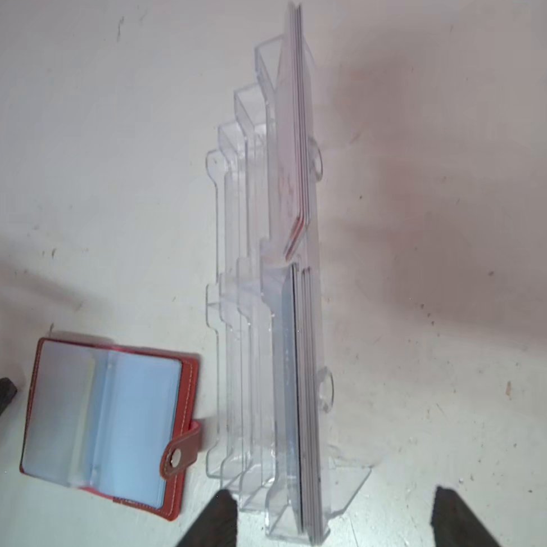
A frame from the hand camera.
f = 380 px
how far the red card holder at [104, 416] from gripper fingers
Approximately 26 cm
